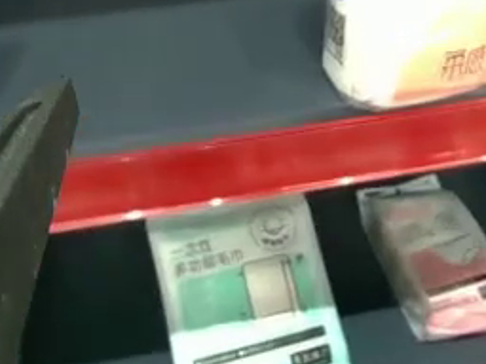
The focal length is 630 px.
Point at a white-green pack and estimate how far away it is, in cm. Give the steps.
Position in the image: (249, 309)
Edge pixels: (167, 325), (328, 288)
Size in the image = sqrt((328 - 167)^2 + (325 - 288)^2) = 165 px
True size ≈ 16.2 cm
Depth = focal length * true size / size in the image = 630 * 16.2 / 165 = 61.9 cm
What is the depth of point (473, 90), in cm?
36.3
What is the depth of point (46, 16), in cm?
42.6
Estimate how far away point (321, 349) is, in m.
0.613
